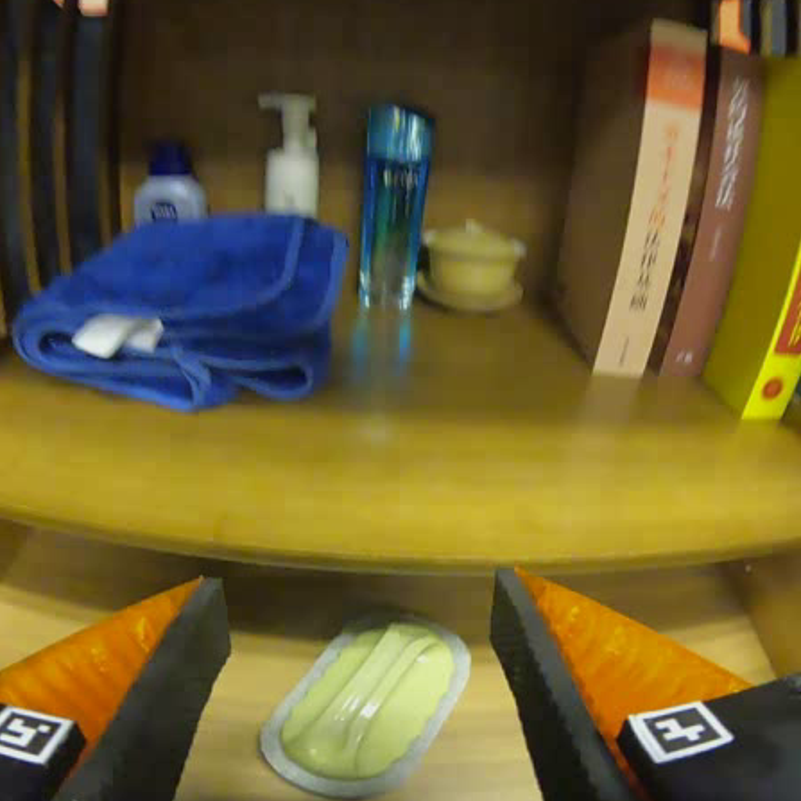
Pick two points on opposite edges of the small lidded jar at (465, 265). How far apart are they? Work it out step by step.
True size ~ 8.0 cm
Edges: (421, 262), (517, 270)
Size in pixels = sqrt((517 - 421)**2 + (270 - 262)**2) = 96 px
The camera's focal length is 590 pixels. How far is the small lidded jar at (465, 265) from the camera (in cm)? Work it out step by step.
Distance from the camera = focal length * true size / size in pixels = 590 * 8.0 / 96 = 49.2 cm
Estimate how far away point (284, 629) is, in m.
0.299
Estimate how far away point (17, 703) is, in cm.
7.3
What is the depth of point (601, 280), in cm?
39.6
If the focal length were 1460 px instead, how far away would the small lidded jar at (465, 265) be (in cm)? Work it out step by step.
Distance from the camera = focal length * true size / size in pixels = 1460 * 8.0 / 96 = 121.7 cm
